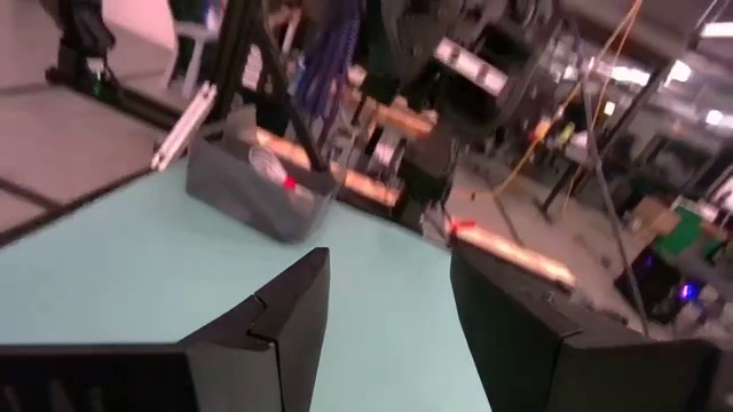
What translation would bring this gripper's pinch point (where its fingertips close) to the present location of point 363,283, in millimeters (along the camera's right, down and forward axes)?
(-12, 80, 343)

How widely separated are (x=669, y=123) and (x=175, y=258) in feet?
16.30

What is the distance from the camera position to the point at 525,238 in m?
3.06

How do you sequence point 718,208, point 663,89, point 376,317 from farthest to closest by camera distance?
point 663,89, point 718,208, point 376,317

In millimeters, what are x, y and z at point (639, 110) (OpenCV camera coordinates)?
(2894, -965, 3864)

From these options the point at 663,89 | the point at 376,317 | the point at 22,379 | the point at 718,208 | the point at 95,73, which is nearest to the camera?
the point at 22,379

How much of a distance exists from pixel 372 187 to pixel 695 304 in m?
3.20

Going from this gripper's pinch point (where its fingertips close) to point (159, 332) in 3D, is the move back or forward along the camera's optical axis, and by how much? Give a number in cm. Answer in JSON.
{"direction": "forward", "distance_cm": 19.0}

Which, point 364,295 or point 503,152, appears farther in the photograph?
point 503,152

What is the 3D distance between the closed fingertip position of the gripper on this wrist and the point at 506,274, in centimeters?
3.3

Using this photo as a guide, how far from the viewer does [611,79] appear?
378.2 cm

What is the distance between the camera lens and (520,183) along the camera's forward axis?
414.5 centimetres

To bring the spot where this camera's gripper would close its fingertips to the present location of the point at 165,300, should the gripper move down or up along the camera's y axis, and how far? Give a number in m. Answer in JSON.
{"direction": "down", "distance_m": 0.069}

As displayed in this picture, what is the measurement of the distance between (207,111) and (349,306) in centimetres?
35.8

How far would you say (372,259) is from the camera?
0.51 m

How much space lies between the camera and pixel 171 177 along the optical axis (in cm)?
48.3

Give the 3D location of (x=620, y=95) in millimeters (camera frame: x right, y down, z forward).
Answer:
(2665, -1112, 3832)

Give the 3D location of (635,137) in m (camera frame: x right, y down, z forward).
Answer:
(2.937, -0.698, 3.991)

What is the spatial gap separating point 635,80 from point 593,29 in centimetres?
70.5

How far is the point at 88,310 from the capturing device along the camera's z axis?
0.957ft

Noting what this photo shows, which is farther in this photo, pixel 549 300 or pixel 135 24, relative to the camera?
pixel 135 24

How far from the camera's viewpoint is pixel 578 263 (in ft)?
10.07

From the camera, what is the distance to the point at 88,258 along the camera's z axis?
0.33 meters

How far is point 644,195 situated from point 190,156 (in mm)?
5132

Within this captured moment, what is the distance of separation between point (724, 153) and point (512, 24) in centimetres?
528.0

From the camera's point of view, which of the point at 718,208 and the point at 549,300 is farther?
the point at 718,208

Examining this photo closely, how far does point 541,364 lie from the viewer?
66 mm
